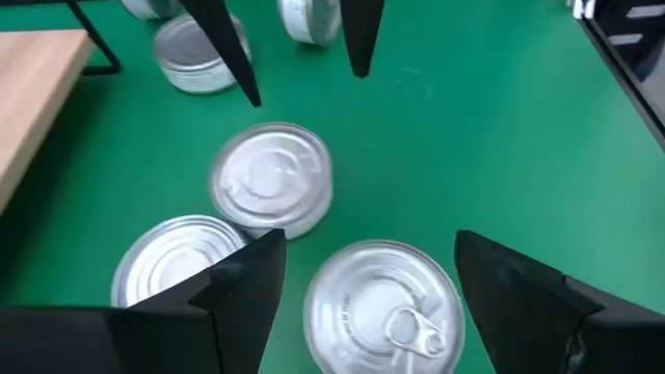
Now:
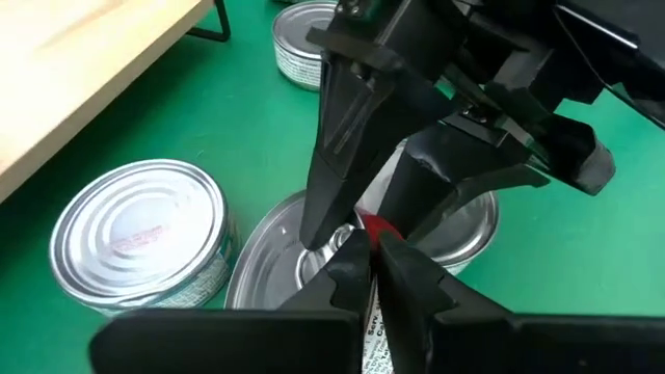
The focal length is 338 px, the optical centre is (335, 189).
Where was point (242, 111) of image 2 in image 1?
[153, 130]
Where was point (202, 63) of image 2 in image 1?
[104, 98]
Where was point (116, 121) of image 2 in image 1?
[45, 172]
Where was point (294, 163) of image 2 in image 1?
[208, 160]
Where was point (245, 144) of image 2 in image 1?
[164, 158]
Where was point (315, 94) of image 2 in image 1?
[211, 96]
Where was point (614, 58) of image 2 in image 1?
moved
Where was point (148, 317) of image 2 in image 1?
on the gripper
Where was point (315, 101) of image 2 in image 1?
[213, 102]
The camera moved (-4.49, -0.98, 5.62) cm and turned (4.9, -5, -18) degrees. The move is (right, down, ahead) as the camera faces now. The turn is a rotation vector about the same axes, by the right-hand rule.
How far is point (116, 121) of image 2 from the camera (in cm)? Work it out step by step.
Same point in image 1: (45, 172)
Lens distortion: small
Without the rotation = (45, 172) rotated by (-4.9, 5, 18) degrees = (108, 123)
Shift in x = 108 - 116 = -8 px, too small to triangulate
Estimated depth ≈ 25.2 cm
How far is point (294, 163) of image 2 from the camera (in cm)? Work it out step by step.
Same point in image 1: (208, 160)
Lens distortion: small
Without the rotation = (208, 160) rotated by (-4.9, 5, 18) degrees = (251, 157)
Shift in x = 251 - 294 = -43 px
Pixels from centre = 251 - 335 = -84 px
Depth = (focal length * move right - pixels from centre * move ahead) / shift = (338 * (-4.49) - (-84) * 5.62) / (-43) = (-1517.62 - (-472.08)) / (-43) = -1045.54 / (-43) = 24.3 cm
